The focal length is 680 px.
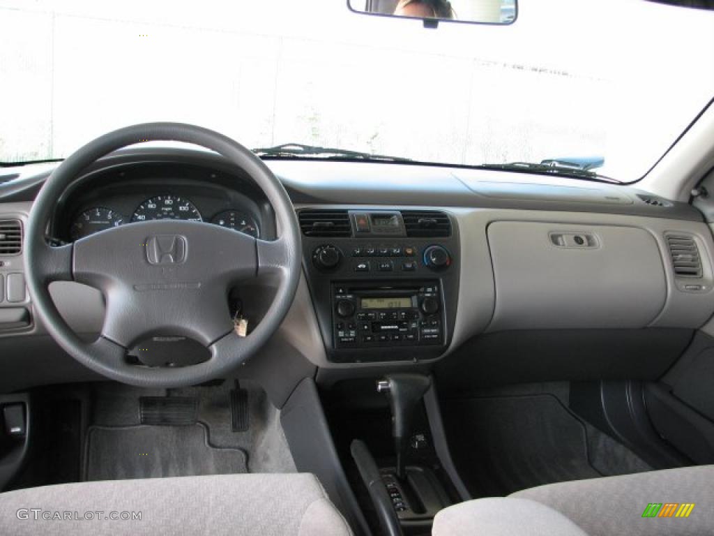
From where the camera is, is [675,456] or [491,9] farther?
[675,456]

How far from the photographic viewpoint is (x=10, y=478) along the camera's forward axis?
224 centimetres

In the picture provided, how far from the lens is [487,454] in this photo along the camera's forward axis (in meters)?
2.75

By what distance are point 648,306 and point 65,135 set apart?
82.2 inches

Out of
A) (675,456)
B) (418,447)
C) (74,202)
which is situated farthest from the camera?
(675,456)

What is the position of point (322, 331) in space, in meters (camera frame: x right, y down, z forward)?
(-0.10, 0.19, 2.03)

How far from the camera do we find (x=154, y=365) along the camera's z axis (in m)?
1.95

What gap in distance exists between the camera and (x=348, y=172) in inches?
96.7

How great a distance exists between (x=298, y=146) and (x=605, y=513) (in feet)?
5.27

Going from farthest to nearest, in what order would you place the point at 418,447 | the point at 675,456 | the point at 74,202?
1. the point at 675,456
2. the point at 418,447
3. the point at 74,202

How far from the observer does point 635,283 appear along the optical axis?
239 centimetres

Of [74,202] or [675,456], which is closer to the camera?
[74,202]

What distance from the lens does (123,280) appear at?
1631mm

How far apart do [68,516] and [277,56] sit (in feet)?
5.53

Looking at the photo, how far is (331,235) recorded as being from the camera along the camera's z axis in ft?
6.77

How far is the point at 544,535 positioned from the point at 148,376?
36.8 inches

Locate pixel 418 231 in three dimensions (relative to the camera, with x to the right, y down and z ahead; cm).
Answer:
(19, -12, 215)

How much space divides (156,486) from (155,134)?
811 mm

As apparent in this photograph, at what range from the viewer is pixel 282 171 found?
2322 mm

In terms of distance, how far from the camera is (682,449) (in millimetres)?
2730

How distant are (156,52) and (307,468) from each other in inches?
57.4

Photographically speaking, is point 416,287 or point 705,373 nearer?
point 416,287

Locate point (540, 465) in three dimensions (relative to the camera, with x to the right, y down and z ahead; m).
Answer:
(0.74, 0.80, 2.77)
